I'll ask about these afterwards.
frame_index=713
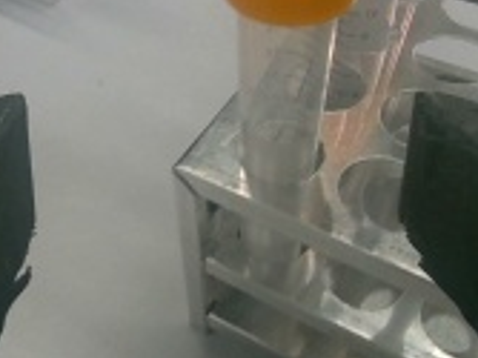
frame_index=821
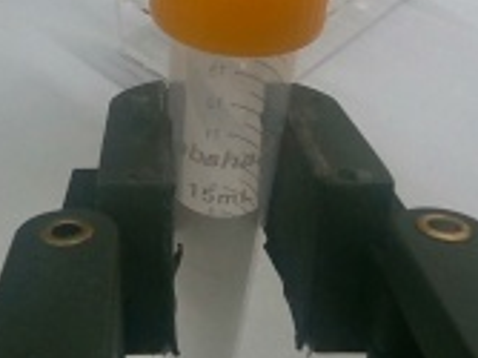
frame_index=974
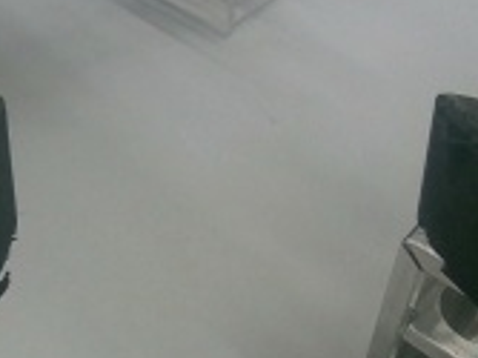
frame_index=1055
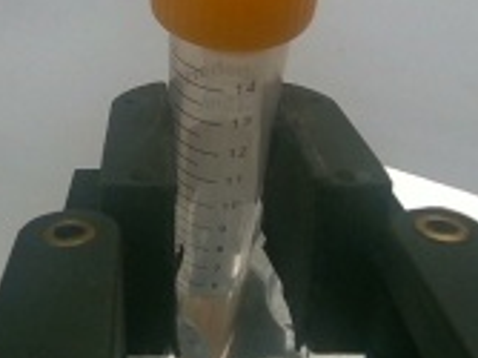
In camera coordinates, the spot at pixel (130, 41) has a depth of 27.6 cm.
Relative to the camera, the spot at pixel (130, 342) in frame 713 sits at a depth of 18.4 cm.
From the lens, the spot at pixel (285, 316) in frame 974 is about 21.1 cm away.
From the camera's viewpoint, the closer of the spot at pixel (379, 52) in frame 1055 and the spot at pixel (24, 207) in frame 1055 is the spot at pixel (24, 207) in frame 1055.
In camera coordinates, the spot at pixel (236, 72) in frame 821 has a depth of 7.0 cm.
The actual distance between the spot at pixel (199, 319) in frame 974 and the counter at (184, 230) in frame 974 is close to 3.7 cm.
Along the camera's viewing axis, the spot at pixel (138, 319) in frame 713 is 18.8 cm out.
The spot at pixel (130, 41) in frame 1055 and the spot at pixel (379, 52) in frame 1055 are 11.3 cm apart.
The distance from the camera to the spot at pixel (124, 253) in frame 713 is 20.3 cm.
